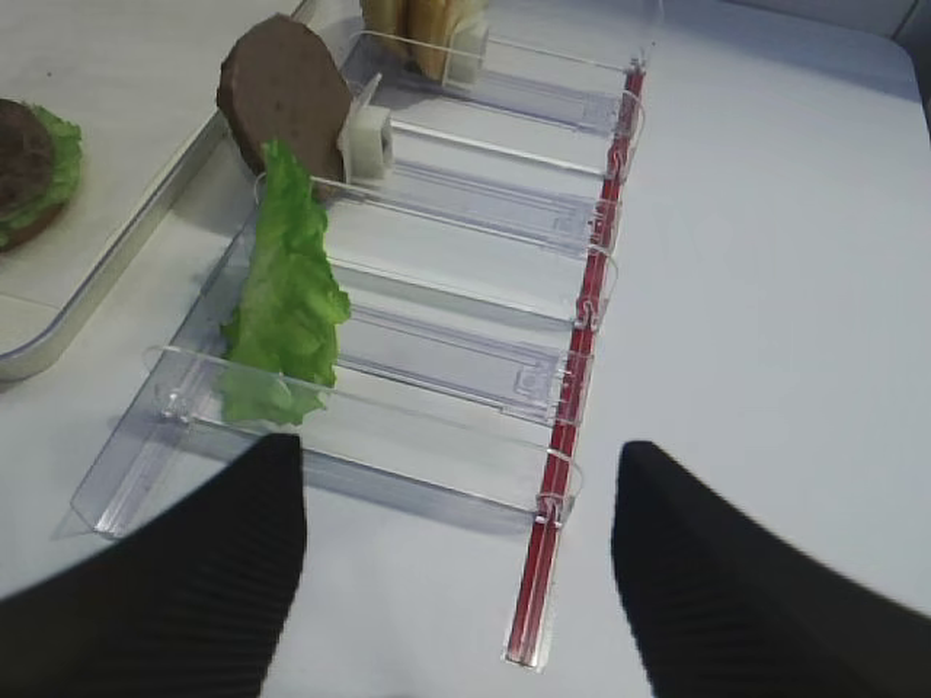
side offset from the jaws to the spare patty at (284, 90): Left: 8.9 cm
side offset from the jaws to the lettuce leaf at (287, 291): Left: 6.8 cm
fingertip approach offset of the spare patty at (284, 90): 26.6 cm
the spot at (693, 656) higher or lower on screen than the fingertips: Lower
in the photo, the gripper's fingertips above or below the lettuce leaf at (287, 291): Below
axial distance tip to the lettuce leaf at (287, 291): 15.1 cm
